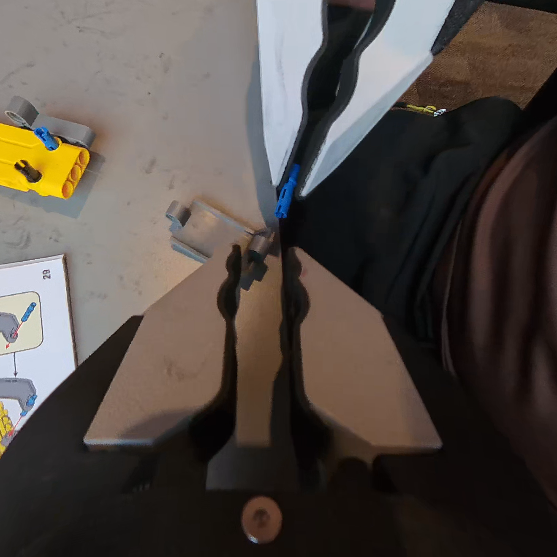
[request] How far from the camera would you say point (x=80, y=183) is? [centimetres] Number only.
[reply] 15.1
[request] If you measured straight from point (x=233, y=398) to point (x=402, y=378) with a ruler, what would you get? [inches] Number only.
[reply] 1.5
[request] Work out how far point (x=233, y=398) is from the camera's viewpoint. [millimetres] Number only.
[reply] 81
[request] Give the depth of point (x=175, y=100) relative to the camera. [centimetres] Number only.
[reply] 17.1
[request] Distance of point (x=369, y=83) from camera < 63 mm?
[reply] no
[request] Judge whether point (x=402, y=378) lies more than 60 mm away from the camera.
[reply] yes
